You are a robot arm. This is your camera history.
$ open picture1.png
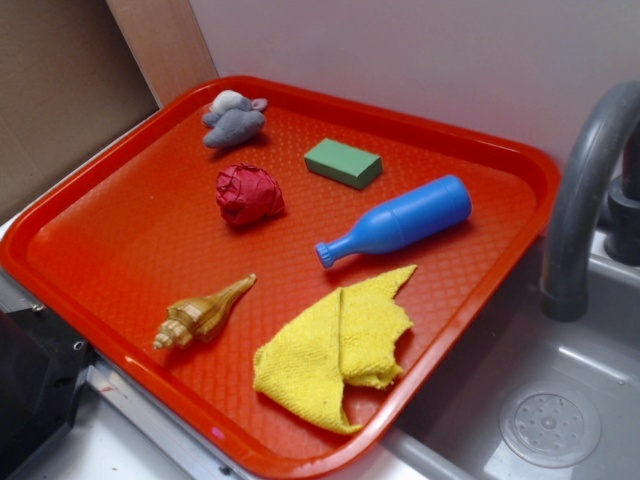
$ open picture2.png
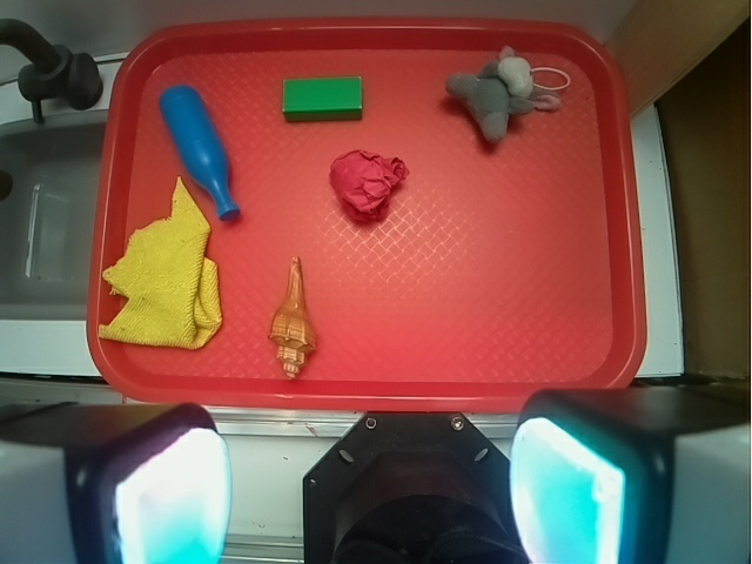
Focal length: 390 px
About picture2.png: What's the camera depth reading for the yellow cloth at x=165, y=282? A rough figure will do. 0.30 m
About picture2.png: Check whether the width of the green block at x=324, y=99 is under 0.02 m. no
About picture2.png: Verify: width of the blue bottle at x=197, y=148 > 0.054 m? no
